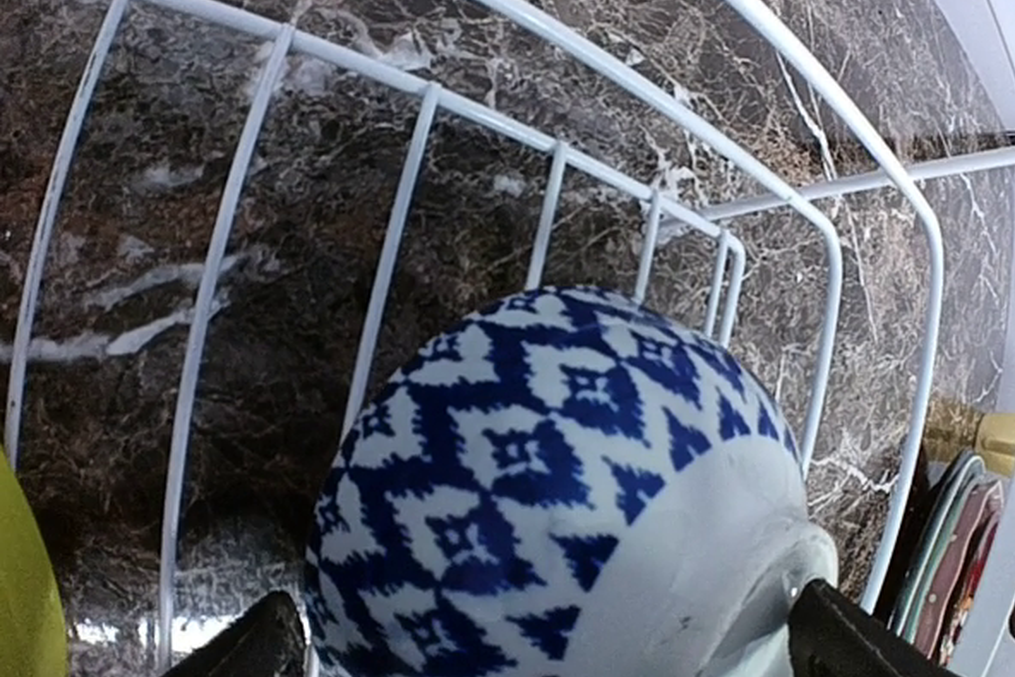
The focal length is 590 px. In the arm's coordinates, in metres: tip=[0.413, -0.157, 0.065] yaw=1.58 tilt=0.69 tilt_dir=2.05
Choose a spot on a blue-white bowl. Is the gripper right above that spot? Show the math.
Blue-white bowl: at (558, 511)
Spot straight below the gripper: (548, 627)
Error right in the picture ≈ -0.010 m
Error up in the picture ≈ 0.033 m
Picture right, in the arm's axes = (cos(yaw), sin(yaw)) = (cos(1.58), sin(1.58)) = (-0.009, 1.000)
Picture up, in the arm's axes = (-sin(yaw), cos(yaw)) = (-1.000, -0.009)
Move = error right * picture right + error up * picture up = -0.010 * (-0.009, 1.000) + 0.033 * (-1.000, -0.009) = (-0.033, -0.010) m
Goal = tip + move = (0.413, -0.157) + (-0.033, -0.010) = (0.380, -0.167) m
Distance to move = sqrt((-0.033)^2 + (-0.010)^2) = 0.034 m
Lined up (within 0.02 m)? 0.034 >= 0.02, so no
